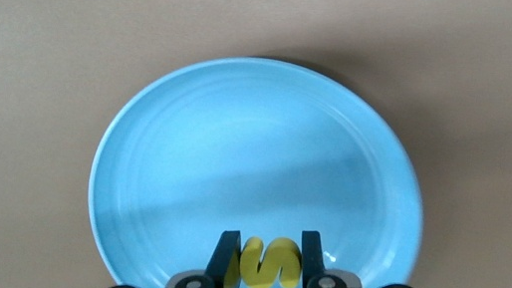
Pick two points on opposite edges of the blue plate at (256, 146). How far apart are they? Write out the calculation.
Real size ≈ 19.0 cm
Edges: (90, 178), (413, 174)
Size in pixels = √((413 - 90)² + (178 - 174)²) = 323 px
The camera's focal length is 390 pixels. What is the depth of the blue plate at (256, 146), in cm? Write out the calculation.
Distance = focal length × real size / size in pixels = 390 × 19.0 / 323 = 22.9 cm
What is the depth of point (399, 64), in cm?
22.5
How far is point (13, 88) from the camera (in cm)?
24.6
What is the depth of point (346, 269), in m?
0.247
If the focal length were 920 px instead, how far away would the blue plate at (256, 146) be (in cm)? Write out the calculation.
Distance = focal length × real size / size in pixels = 920 × 19.0 / 323 = 54.1 cm
